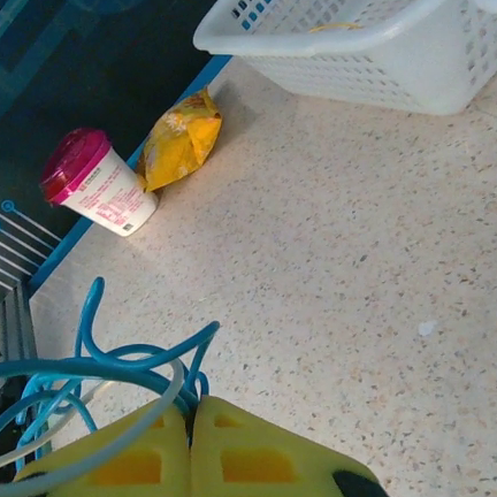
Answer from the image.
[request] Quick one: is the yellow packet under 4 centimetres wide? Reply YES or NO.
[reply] NO.
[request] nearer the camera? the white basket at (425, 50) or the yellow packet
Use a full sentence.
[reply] Out of the white basket at (425, 50) and the yellow packet, closest to the camera is the white basket.
